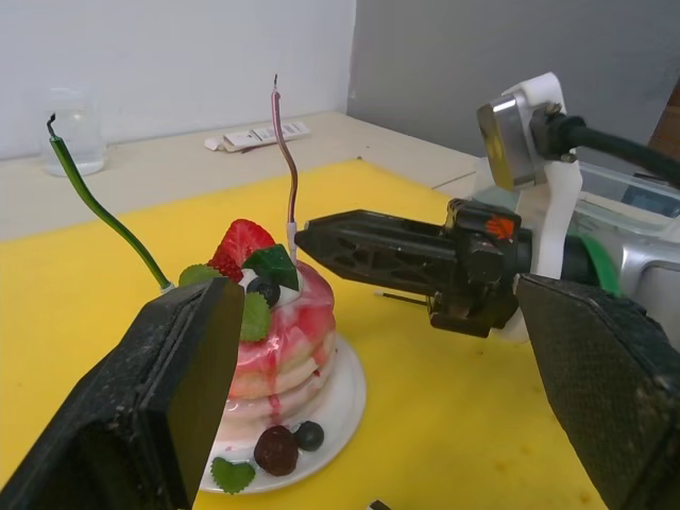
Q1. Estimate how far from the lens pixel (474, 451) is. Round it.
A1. About 21 centimeters

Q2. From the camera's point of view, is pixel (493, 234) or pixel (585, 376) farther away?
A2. Pixel (493, 234)

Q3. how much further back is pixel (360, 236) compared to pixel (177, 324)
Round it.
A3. About 12 centimeters

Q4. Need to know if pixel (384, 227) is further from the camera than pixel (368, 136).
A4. No

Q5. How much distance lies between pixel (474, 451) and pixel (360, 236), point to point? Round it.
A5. About 13 centimeters

